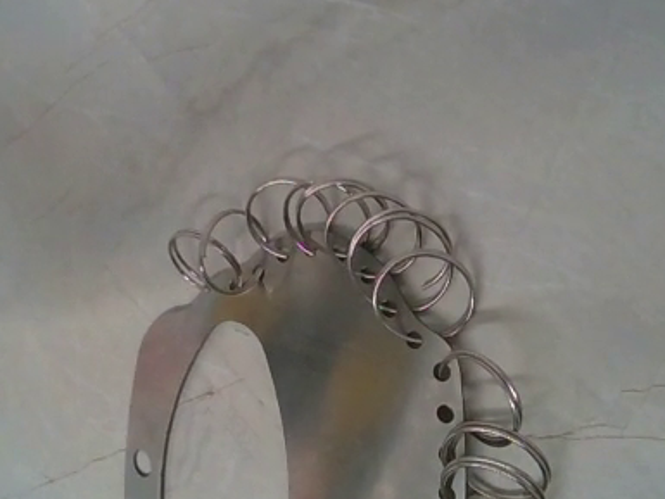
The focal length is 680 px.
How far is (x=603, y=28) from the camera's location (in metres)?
0.14

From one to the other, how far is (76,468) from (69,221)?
90 millimetres

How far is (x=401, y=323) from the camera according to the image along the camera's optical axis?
6.48 inches

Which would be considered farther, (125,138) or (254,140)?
(125,138)

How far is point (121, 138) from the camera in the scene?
21.4cm

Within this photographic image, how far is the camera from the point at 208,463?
20.2 centimetres

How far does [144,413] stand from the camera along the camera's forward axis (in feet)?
0.71

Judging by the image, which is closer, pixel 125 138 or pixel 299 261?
pixel 299 261

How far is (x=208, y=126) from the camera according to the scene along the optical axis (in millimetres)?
195

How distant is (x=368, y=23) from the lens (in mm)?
166

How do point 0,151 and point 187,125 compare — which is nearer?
point 187,125

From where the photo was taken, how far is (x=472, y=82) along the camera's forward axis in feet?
0.51

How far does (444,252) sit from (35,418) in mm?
179

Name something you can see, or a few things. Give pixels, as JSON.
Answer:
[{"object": "keyring", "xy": [342, 454]}]

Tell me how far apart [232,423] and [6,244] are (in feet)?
0.40

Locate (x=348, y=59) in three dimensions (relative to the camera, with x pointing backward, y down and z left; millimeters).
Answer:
(-170, -46, -3)

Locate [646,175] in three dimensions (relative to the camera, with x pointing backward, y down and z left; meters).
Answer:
(-0.137, -0.014, -0.061)

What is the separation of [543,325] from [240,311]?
84 mm
